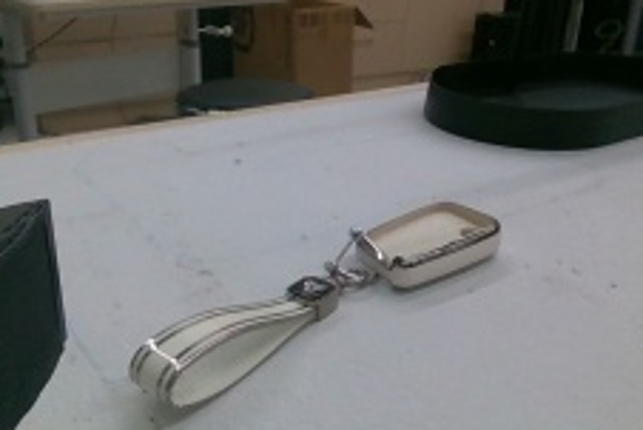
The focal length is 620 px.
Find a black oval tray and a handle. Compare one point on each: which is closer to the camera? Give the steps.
Black oval tray: at (596, 86), depth ≈ 61.9 cm
Handle: at (206, 351), depth ≈ 18.5 cm
Depths: 18.5 < 61.9
Answer: handle
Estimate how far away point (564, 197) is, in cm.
35.8
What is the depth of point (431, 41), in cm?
326.4
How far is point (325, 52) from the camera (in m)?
2.368
